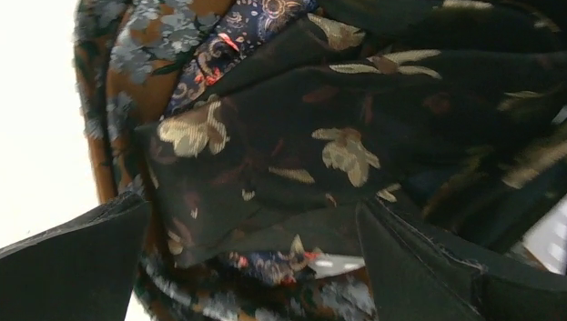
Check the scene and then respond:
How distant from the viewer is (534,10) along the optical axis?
4.90 inches

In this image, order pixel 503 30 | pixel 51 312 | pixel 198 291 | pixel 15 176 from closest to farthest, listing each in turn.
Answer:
pixel 51 312, pixel 503 30, pixel 198 291, pixel 15 176

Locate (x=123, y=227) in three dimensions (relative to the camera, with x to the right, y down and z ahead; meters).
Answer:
(-0.050, 0.021, 0.120)

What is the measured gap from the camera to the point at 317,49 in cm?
13.4

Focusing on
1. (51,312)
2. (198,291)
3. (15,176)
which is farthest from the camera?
(15,176)

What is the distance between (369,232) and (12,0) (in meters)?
0.213

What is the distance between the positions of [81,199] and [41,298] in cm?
17.4

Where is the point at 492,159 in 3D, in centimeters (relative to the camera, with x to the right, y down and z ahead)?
(6.8, 0.0, 13.3)

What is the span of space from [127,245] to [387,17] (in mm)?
111

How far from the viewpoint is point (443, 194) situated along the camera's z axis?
5.42 inches

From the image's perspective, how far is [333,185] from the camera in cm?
13.9

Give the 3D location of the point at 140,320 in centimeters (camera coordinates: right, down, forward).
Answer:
(-9.4, 10.6, 25.5)

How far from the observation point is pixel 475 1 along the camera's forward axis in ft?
0.410

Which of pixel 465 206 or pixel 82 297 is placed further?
pixel 465 206

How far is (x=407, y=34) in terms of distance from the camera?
0.130m

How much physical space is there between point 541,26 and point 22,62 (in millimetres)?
239

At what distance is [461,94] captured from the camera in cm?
12.6

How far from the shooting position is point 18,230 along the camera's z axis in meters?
0.245

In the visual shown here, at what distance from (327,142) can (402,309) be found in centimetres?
5.6

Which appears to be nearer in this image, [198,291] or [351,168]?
[351,168]

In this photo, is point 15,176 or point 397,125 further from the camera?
point 15,176

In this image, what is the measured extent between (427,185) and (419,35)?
5.0 centimetres

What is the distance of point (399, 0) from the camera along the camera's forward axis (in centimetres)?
12.5
